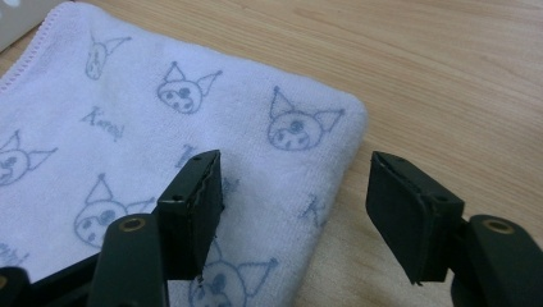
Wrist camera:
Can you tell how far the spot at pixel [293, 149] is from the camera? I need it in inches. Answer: The depth is 3.9 inches.
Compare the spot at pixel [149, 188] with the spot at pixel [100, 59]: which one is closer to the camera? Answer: The spot at pixel [149, 188] is nearer the lens.
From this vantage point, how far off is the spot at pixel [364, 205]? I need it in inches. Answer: Approximately 4.7 inches.
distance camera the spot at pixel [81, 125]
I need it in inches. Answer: The depth is 4.8 inches.
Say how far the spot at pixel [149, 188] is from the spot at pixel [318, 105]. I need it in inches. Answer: It comes to 2.8 inches.
